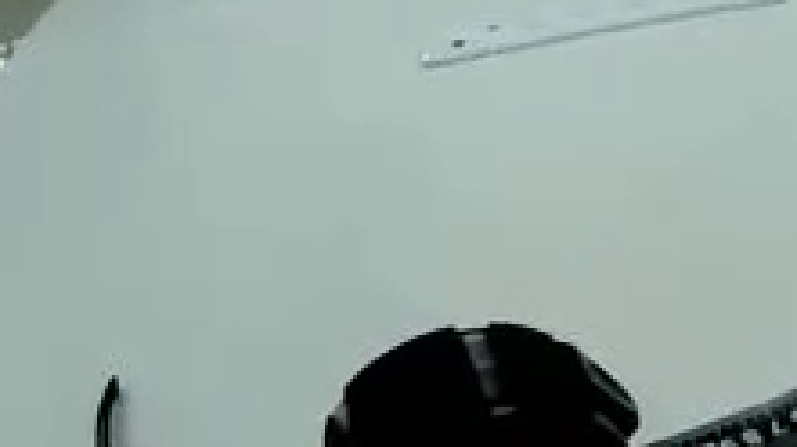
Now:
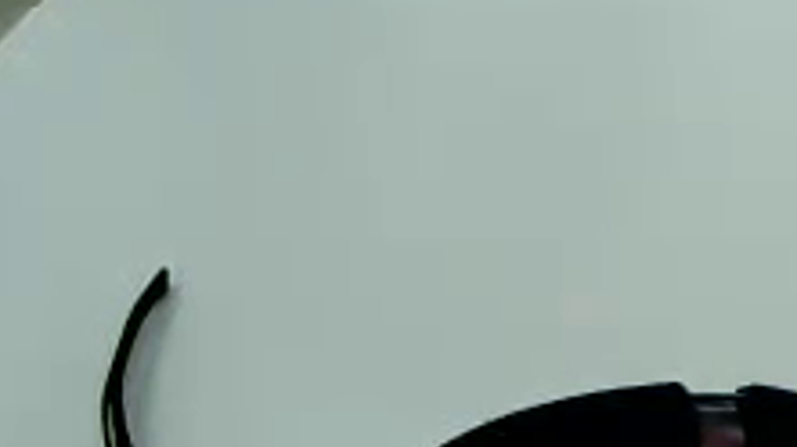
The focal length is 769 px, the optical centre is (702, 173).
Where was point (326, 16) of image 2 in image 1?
[178, 171]
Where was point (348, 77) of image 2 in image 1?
[210, 217]
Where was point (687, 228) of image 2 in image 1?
[477, 279]
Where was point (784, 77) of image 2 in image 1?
[532, 161]
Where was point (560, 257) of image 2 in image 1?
[396, 314]
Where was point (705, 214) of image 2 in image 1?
[488, 267]
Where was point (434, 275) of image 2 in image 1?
[313, 343]
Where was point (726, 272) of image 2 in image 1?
[508, 301]
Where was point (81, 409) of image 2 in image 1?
out of view
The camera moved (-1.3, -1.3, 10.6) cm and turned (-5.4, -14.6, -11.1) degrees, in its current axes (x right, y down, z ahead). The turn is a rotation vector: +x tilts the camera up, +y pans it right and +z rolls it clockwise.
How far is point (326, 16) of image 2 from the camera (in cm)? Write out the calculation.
In image 1: (178, 171)
Lens distortion: too large to triangulate
Depth by eye ≈ 34.9 cm
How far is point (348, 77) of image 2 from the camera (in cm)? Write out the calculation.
In image 1: (210, 217)
Lens distortion: too large to triangulate
Depth by eye ≈ 30.5 cm
